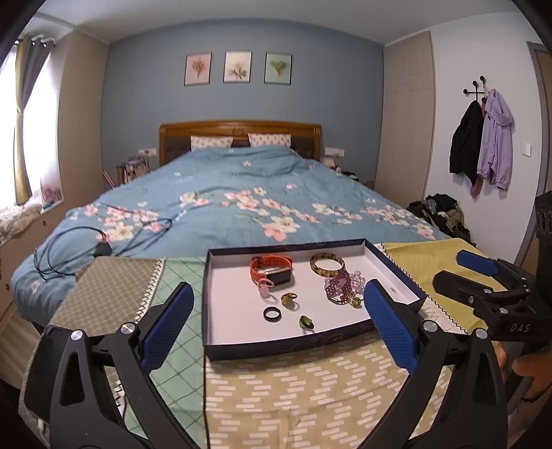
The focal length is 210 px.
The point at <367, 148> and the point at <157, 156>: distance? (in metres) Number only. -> 2.604
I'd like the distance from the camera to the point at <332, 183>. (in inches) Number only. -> 54.0
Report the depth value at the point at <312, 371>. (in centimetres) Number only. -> 18.2
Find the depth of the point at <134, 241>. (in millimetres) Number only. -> 583
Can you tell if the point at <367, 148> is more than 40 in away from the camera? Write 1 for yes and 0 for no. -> 1
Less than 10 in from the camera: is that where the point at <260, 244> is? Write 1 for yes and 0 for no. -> 0
